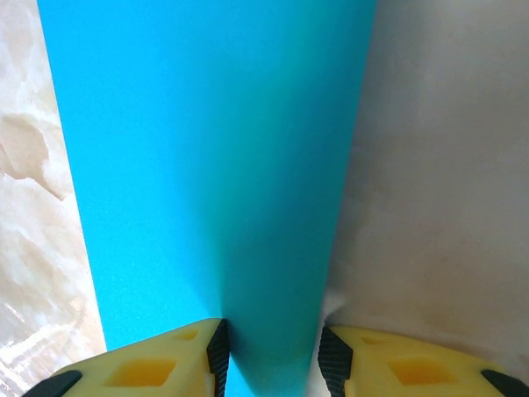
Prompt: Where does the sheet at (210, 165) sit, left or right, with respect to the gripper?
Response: left

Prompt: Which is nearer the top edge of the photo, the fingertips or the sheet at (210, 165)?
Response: the sheet at (210, 165)

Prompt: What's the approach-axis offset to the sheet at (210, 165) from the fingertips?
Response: 10 mm

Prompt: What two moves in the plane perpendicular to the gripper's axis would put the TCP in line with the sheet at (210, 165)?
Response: 17 mm to the left / 45 mm up

